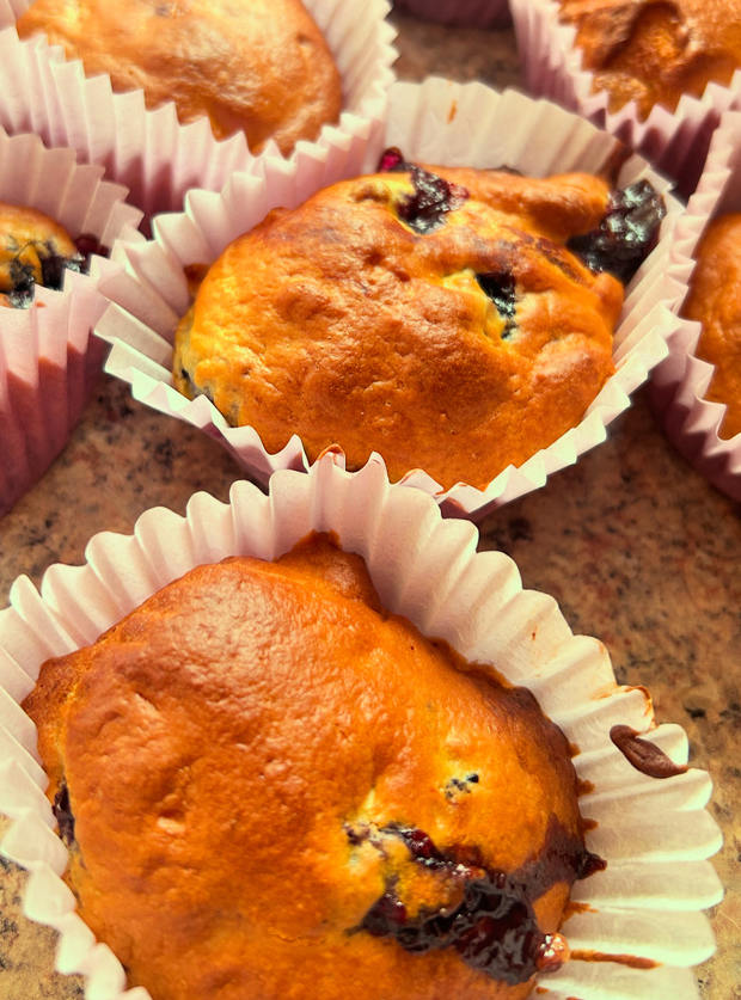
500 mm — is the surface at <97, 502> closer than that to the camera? Yes.
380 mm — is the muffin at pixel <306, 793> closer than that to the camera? Yes.
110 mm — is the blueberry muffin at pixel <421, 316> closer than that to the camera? No.
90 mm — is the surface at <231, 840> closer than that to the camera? No.
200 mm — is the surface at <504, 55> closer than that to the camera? No.
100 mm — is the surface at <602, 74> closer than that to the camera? No.
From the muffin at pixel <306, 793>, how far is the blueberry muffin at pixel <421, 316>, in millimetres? Roughly 62 mm.
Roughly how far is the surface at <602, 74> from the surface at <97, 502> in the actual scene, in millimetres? Roughly 97 mm.
